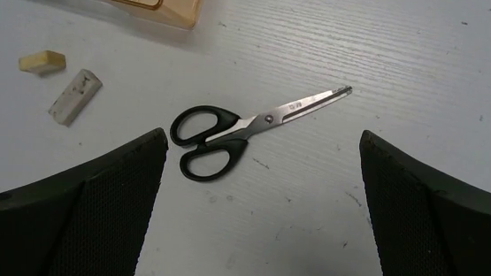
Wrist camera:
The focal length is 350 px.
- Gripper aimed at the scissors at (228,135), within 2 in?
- no
